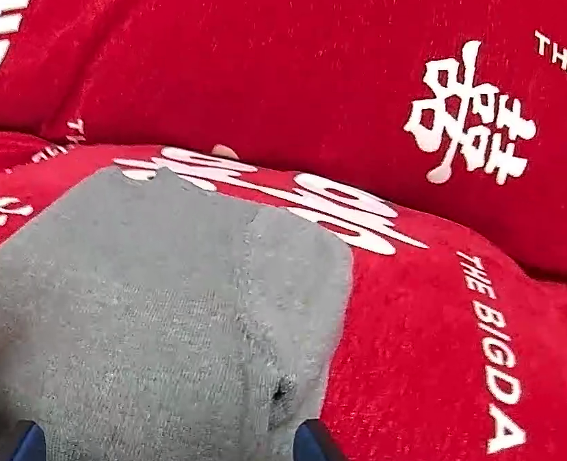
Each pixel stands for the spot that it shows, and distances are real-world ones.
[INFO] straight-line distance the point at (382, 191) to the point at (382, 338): 33.9 cm.
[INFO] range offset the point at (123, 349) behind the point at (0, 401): 4.1 cm.
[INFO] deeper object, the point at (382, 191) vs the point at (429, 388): The point at (382, 191).
